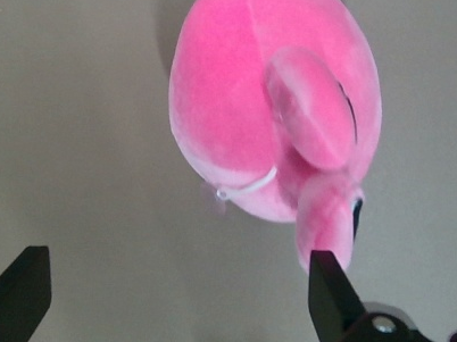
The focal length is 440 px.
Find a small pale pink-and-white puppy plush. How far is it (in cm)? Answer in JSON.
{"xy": [276, 99], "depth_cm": 22.3}
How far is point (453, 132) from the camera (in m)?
0.375
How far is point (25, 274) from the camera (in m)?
0.133
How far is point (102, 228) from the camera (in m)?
0.452
